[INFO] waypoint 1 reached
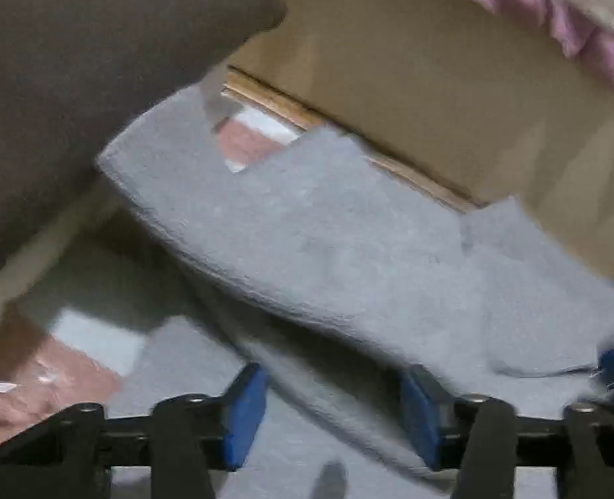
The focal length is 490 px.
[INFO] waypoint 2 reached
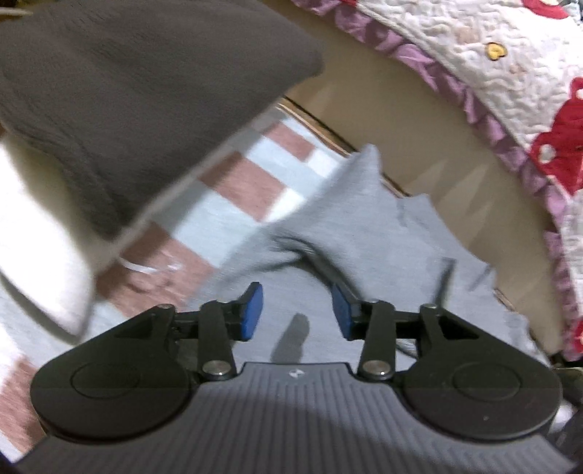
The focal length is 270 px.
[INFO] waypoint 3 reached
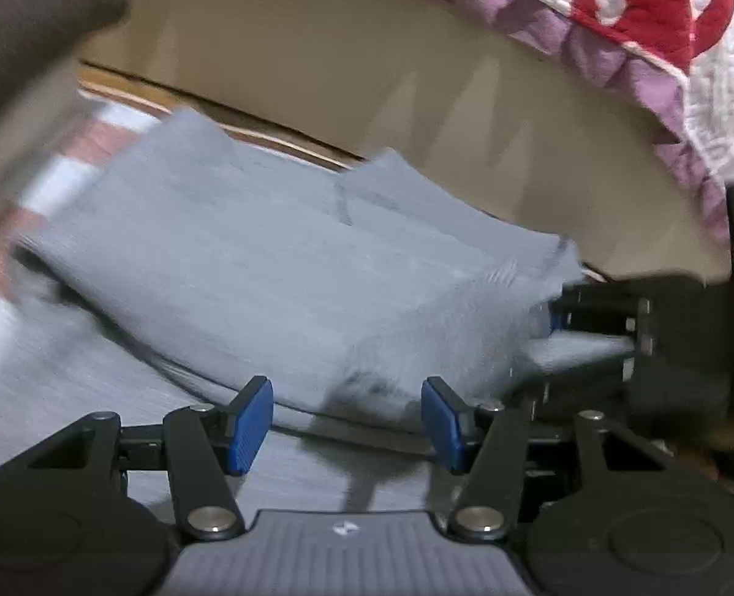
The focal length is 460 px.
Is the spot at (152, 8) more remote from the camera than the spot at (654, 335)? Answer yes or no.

Yes

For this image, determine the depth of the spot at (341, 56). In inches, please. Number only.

15.1

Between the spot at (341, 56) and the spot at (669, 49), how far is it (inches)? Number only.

12.6

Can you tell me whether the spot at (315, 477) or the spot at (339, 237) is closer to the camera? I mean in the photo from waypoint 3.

spot at (315, 477)

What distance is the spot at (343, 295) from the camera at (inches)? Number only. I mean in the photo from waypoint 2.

4.9

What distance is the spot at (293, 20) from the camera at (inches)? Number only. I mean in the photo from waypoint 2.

14.6

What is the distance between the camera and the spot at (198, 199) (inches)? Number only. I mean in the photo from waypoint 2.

8.6

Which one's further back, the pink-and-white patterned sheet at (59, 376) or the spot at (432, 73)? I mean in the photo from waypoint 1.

spot at (432, 73)

